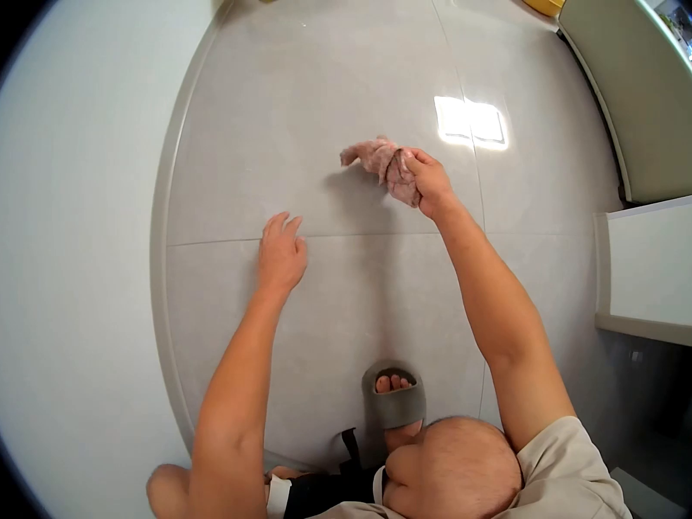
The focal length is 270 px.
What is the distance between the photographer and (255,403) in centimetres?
28.8

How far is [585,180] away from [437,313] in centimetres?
71.9

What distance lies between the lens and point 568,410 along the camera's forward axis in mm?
178

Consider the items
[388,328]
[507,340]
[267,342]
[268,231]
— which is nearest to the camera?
[507,340]

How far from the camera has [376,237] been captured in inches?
21.49

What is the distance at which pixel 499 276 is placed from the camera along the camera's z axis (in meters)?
0.302

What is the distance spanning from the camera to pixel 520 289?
0.293m

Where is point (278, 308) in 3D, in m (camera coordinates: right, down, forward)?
(-0.102, 0.073, 0.387)

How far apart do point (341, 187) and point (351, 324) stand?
29.4 cm

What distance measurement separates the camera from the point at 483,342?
31.8 centimetres

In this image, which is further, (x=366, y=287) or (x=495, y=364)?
(x=366, y=287)

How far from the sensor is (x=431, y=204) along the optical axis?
41.4cm

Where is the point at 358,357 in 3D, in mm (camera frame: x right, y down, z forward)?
(25, 212, 549)

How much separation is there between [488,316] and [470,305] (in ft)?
0.145

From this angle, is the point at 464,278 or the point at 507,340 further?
the point at 464,278

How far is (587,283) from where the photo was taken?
1.770 ft

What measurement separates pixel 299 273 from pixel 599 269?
852 millimetres

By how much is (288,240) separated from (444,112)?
0.498m

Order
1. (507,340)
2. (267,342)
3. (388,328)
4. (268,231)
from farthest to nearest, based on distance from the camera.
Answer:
(388,328) > (268,231) > (267,342) > (507,340)

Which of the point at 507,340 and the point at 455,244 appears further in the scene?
the point at 455,244

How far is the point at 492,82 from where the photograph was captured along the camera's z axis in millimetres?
613

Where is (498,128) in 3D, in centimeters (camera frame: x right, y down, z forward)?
(41.0, -36.5, 57.7)

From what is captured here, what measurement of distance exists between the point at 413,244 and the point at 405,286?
8.8 cm
